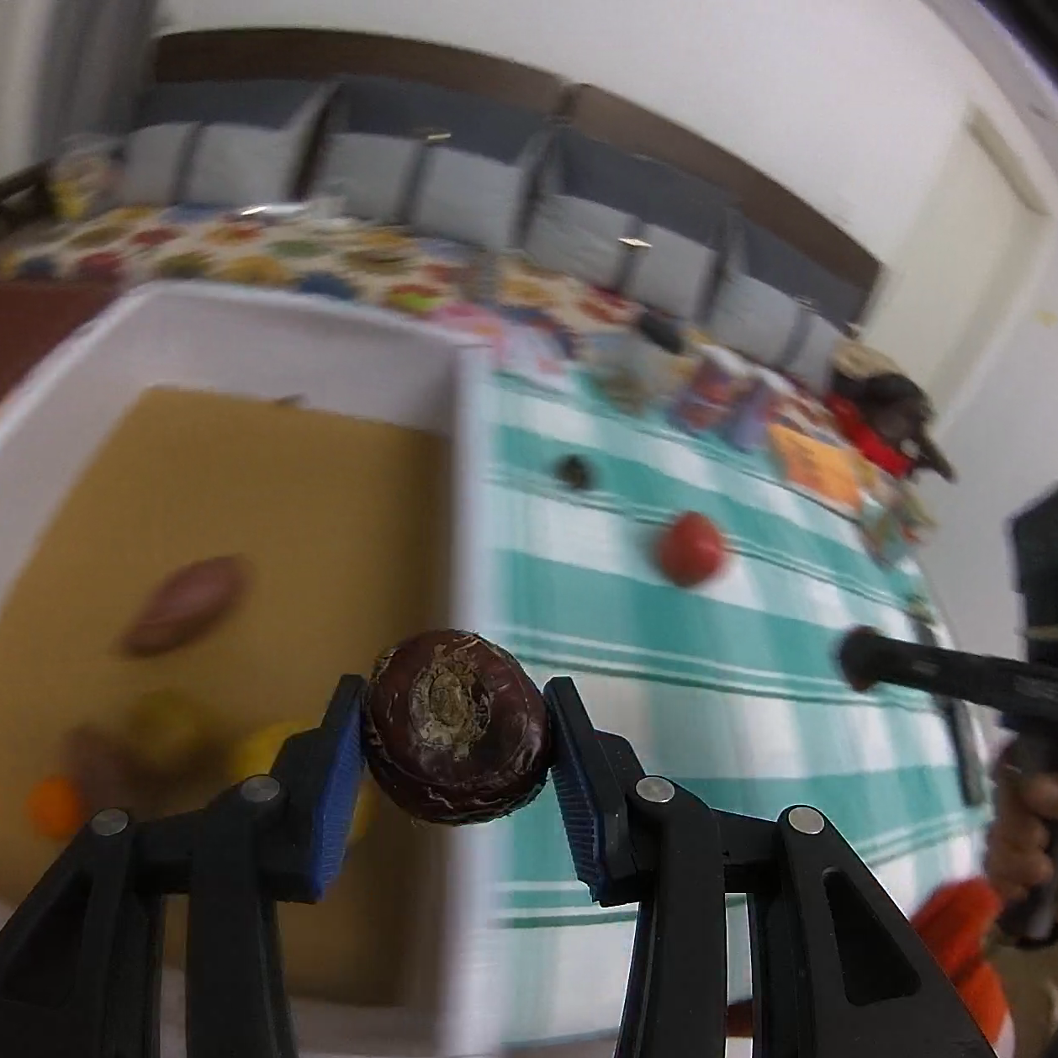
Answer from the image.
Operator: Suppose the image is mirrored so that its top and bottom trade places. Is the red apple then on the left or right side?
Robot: right
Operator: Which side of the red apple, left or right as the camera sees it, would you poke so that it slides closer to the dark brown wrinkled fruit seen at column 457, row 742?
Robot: right
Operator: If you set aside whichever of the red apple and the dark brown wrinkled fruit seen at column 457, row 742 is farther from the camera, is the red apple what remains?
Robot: no
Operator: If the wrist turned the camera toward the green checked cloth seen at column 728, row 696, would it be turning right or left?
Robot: right
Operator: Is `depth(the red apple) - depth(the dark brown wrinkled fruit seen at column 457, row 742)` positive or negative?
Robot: positive
